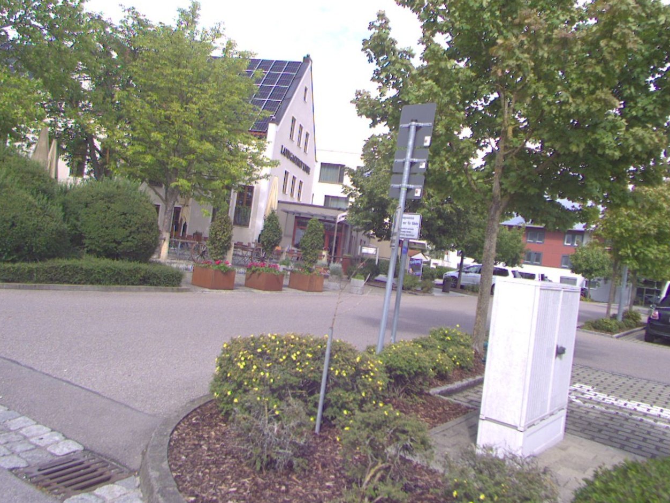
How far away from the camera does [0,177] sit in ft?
30.7

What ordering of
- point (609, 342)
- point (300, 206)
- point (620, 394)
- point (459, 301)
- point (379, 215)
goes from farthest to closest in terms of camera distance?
1. point (300, 206)
2. point (379, 215)
3. point (459, 301)
4. point (609, 342)
5. point (620, 394)

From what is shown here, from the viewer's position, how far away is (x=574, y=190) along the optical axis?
8.01 m

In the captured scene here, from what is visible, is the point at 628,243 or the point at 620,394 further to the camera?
the point at 628,243

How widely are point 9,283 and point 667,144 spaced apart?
10.4 meters

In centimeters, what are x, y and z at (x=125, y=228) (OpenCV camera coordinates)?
(-461, -48, 1153)

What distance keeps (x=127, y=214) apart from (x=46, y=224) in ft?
6.26

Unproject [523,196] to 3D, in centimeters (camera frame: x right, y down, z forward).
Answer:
(284, -79, 801)

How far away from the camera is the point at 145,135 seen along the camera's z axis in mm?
18269

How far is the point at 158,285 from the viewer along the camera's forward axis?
11913mm

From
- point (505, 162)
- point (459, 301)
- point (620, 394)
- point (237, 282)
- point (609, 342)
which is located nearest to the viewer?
point (620, 394)

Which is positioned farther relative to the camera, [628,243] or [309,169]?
[309,169]

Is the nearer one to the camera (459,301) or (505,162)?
(505,162)

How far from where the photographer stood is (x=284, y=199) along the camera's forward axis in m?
35.9

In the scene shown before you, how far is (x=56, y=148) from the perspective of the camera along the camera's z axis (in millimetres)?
24187

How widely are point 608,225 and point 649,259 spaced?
2.03 m

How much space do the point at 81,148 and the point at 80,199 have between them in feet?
61.6

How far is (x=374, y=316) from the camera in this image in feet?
40.6

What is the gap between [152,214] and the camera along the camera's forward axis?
12026 mm

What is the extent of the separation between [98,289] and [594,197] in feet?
30.1

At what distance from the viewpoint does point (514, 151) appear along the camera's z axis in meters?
8.12

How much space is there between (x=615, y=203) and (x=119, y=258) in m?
10.0

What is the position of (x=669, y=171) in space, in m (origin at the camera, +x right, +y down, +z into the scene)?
(4.99, -1.15, 8.00)
